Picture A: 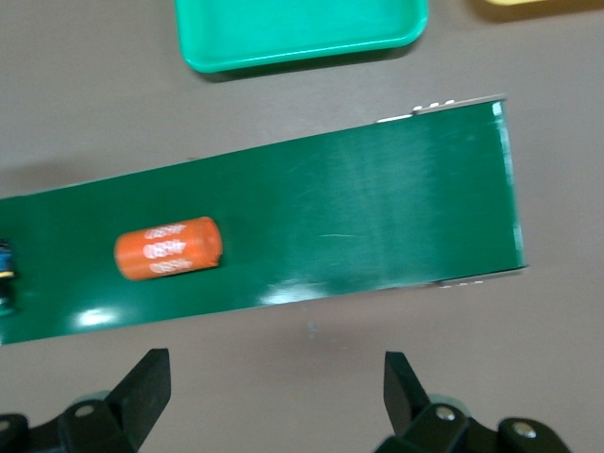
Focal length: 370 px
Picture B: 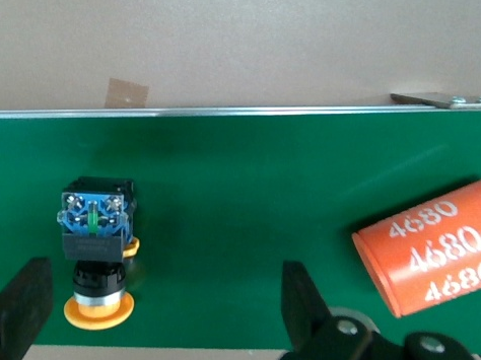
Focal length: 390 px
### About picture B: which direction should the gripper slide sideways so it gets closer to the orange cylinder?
right

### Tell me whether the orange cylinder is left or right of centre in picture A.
left

